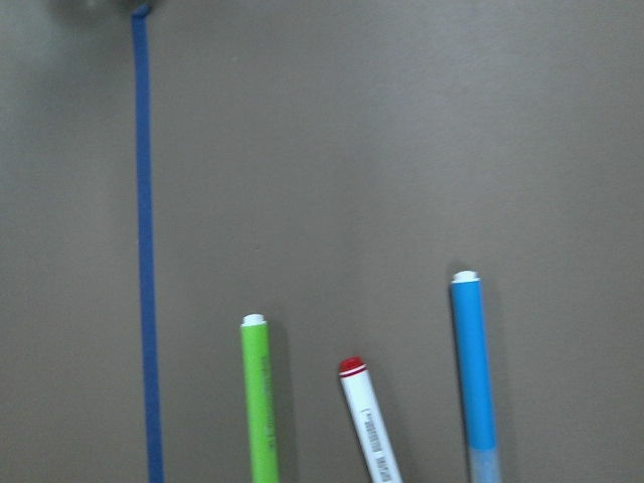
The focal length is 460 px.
The blue pen seen at x=472, y=382 is at a depth of 26.1 cm.
The distance between the lens and the surface at x=289, y=113 is 30.1 cm.
The distance from the camera to the surface at x=104, y=427 comes out to 29.2 cm.
In this image, the depth of the surface at x=3, y=228 is roughly 31.5 cm.
As the crow flies, the blue pen seen at x=472, y=382 to the surface at x=287, y=217 is 14.6 cm.
The estimated depth of the surface at x=287, y=217 from the camera is 29.4 cm.
